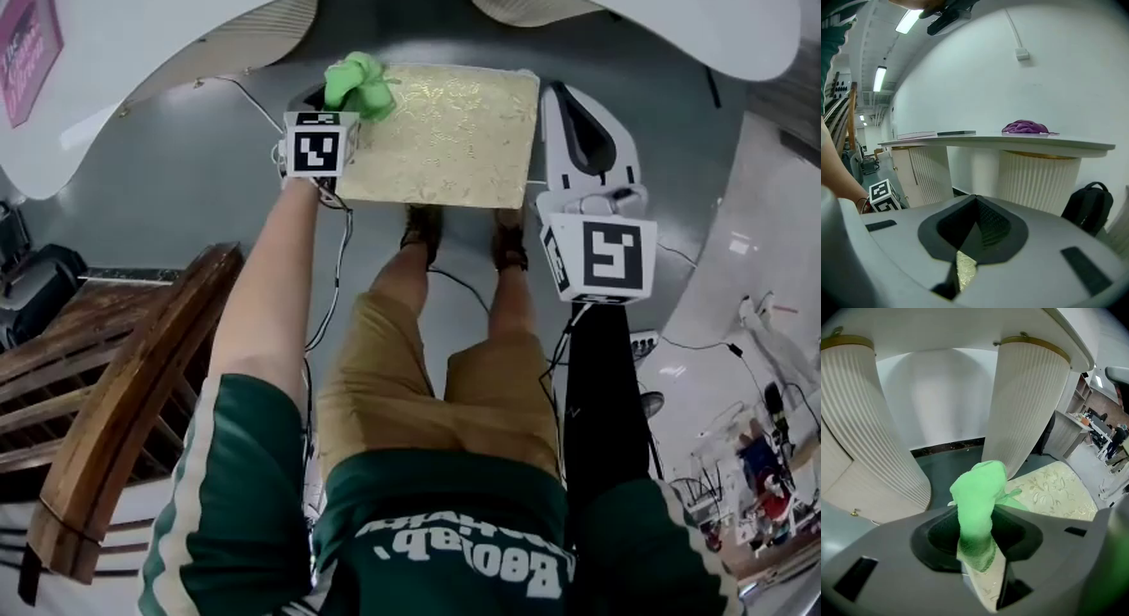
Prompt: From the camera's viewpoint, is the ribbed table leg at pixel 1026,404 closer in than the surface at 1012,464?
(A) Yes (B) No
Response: A

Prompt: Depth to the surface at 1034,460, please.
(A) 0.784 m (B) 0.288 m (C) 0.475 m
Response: A

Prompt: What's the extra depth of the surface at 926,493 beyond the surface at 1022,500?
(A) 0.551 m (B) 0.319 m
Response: B

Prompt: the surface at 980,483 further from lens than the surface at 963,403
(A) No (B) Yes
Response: A

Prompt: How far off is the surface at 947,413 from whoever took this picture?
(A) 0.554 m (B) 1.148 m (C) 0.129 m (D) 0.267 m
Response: A

